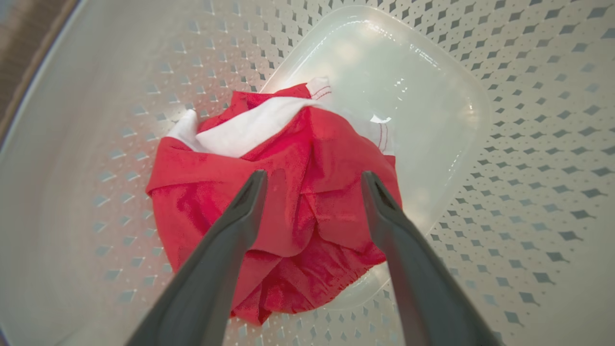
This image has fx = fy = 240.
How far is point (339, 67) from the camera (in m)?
0.221
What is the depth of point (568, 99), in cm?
14.7
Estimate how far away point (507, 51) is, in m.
0.163
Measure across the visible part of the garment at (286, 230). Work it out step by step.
True size ≈ 16.7 cm
Opposite edges: (245, 92), (310, 309)
Apparent size = √((310 − 245)² + (309 − 92)²) = 227 px
